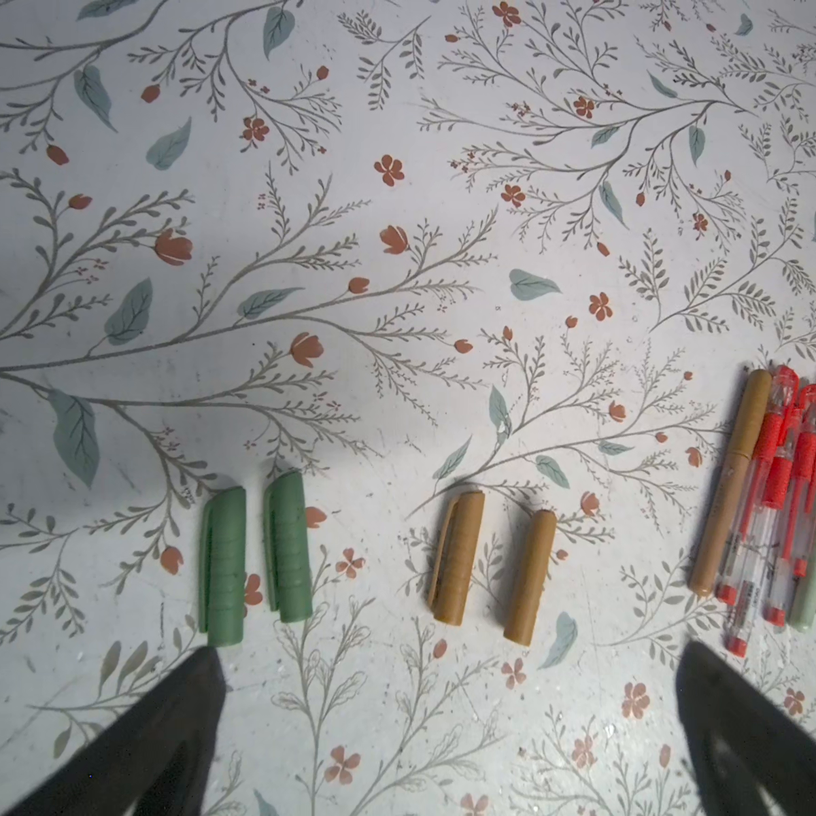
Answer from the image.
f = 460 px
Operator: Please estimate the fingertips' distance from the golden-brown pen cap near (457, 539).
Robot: 11.7 cm
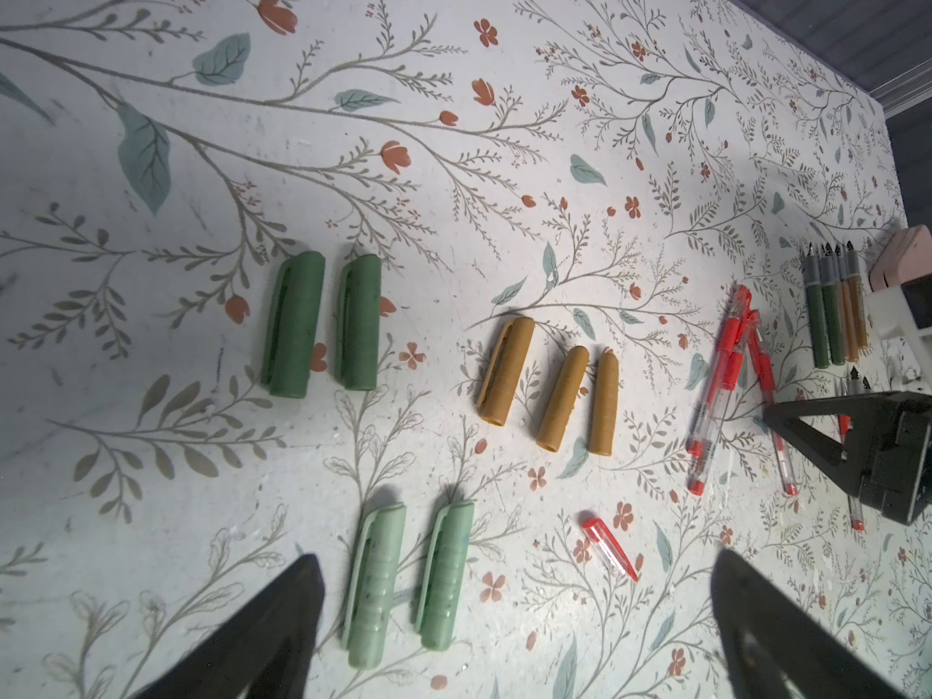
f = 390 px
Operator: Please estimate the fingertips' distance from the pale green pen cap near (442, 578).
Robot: 9.7 cm
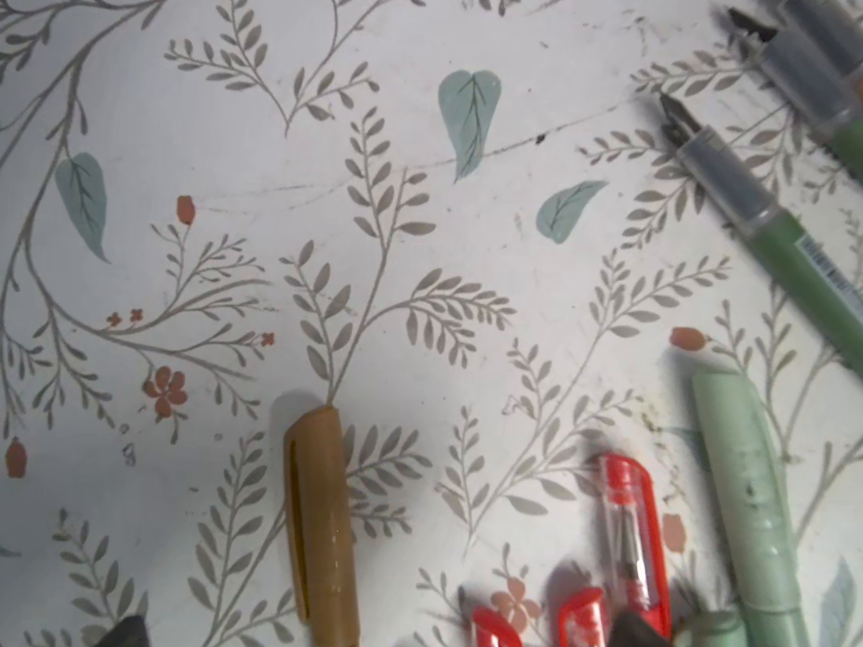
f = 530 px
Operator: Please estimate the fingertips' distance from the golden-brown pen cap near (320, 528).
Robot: 4.4 cm
